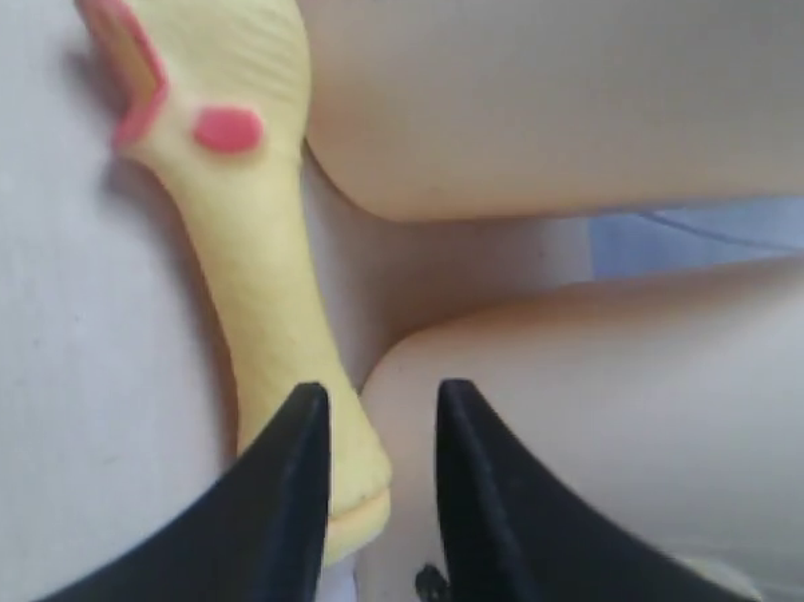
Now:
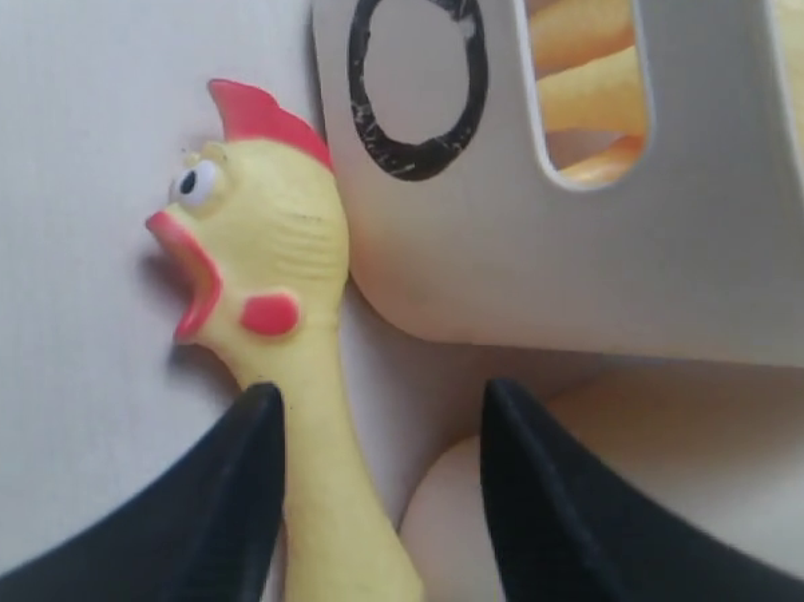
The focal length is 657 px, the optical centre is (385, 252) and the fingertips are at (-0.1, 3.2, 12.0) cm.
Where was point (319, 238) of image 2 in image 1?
[286, 46]
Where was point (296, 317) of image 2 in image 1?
[259, 136]
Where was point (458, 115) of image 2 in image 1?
out of view
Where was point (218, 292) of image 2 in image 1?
[165, 94]
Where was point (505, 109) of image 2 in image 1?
out of view
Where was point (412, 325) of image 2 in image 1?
[372, 197]
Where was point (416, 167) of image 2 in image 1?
out of view
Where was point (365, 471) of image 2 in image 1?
[330, 331]
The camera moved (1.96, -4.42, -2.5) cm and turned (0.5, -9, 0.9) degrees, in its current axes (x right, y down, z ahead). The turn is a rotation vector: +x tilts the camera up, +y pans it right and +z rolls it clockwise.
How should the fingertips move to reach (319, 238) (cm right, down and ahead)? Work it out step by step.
Same point in image 1: (286, 46)
Lens distortion: small
With the camera's turn undone = (286, 46) rotated by (-0.5, 9, -0.9) degrees = (387, 55)
Parallax in y = 55 − 238 = -183 px
Pixels from centre = 55 − 252 = -197 px
Depth = (focal length × move down − pixels from centre × move ahead) ÷ parallax = (657 × (-4.42) − (-197) × (-2.5)) ÷ (-183) = (-2903.94 − 492.5) ÷ (-183) = -3396.44 ÷ (-183) = 18.6 cm
Right of the camera = (x − centre x) × depth ÷ focal length = (319 − 385) × 18.6 ÷ 657 = -1.9 cm
Down from the camera = (y − centre y) × depth ÷ focal length = (238 − 252) × 18.6 ÷ 657 = -0.4 cm
From the fingertips = (right, down, depth) − fingertips = (-1.9, -0.4, 18.6) − (-0.1, 3.2, 12.0) = (-1.8, -3.6, 6.6) cm
Is that point where the fingertips would close? no
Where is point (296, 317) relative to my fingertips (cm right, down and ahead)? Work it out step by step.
Same point in image 1: (259, 136)
Lens distortion: small
With the camera's turn undone = (259, 136) rotated by (-0.5, 9, -0.9) degrees = (362, 145)
Parallax in y = 145 − 317 = -172 px
Pixels from centre = 145 − 252 = -107 px
Depth = (focal length × move down − pixels from centre × move ahead) ÷ parallax = (657 × (-4.42) − (-107) × (-2.5)) ÷ (-172) = (-2903.94 − 267.5) ÷ (-172) = -3171.44 ÷ (-172) = 18.4 cm
Right of the camera = (x − centre x) × depth ÷ focal length = (296 − 385) × 18.4 ÷ 657 = -2.5 cm
Down from the camera = (y − centre y) × depth ÷ focal length = (317 − 252) × 18.4 ÷ 657 = 1.8 cm
From the fingertips = (right, down, depth) − fingertips = (-2.5, 1.8, 18.4) − (-0.1, 3.2, 12.0) = (-2.4, -1.4, 6.4) cm
Is that point where the fingertips would close? no
